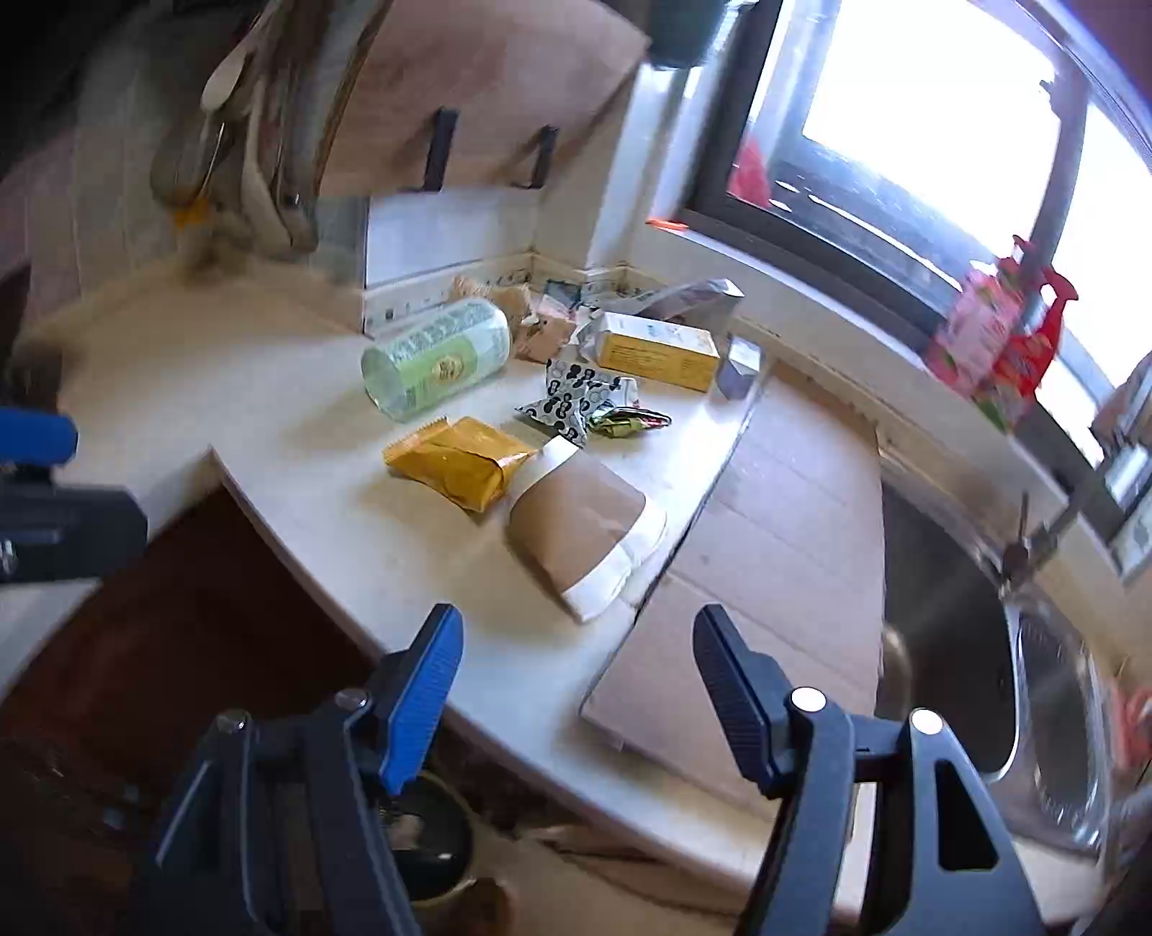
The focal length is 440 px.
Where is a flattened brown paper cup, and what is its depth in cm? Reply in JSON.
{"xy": [583, 525], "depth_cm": 23.0}
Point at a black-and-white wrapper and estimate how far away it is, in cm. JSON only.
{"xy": [572, 400], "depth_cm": 31.4}
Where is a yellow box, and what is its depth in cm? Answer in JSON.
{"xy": [658, 348], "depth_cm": 40.0}
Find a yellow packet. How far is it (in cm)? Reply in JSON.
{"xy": [456, 458], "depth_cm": 24.7}
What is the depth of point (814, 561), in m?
0.286
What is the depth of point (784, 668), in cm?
21.8
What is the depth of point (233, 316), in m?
0.360
